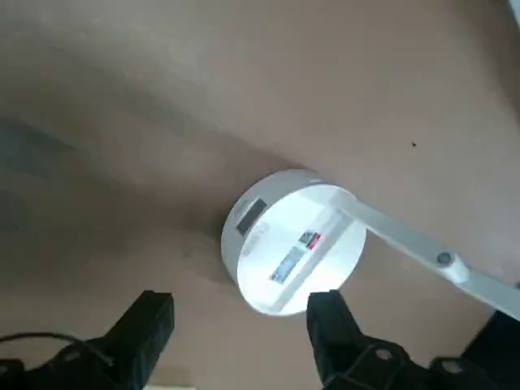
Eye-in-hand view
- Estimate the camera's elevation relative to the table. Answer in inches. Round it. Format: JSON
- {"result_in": 8}
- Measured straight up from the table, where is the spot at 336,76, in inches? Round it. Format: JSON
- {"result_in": 0}
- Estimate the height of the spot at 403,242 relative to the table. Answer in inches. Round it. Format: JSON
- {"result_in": 4}
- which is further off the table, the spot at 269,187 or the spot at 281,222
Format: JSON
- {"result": "spot at 281,222"}
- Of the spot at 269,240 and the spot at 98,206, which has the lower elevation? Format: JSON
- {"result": "spot at 98,206"}
